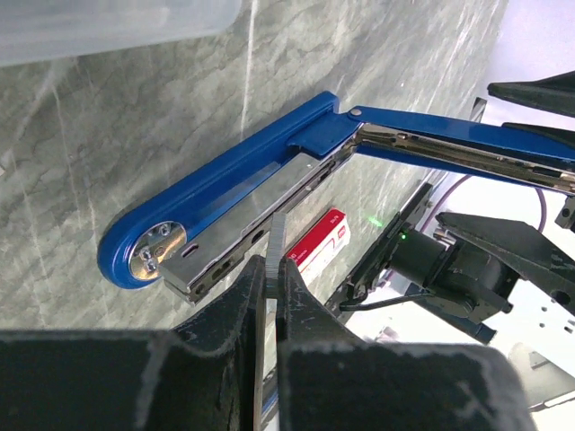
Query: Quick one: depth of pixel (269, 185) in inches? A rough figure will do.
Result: 7
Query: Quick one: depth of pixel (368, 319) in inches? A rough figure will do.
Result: 27
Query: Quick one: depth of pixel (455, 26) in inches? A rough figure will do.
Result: 14
